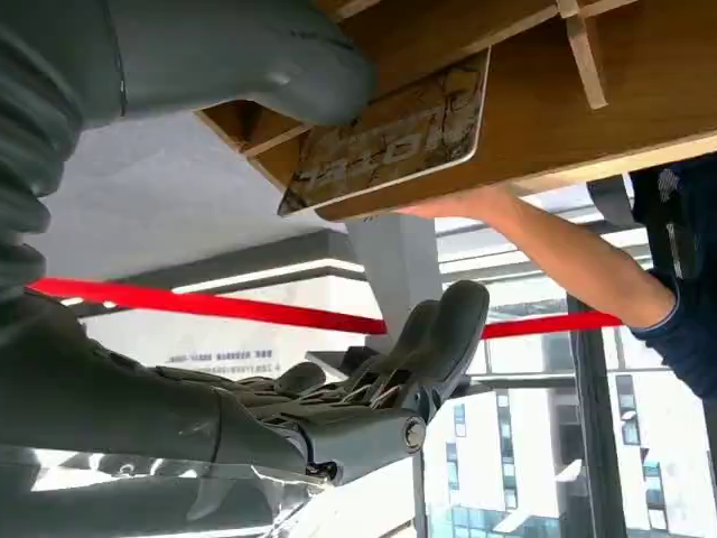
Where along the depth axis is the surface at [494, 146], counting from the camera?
About 139 mm.
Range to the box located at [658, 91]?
About 117 mm.
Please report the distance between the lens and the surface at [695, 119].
About 111 mm.
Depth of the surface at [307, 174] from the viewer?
About 129 mm.
